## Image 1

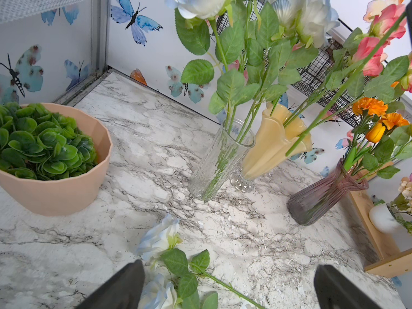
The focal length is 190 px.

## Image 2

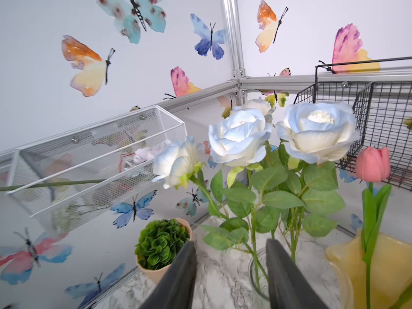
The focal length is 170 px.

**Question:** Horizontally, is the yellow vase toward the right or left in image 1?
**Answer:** right

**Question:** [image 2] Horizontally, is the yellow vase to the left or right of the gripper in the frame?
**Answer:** right

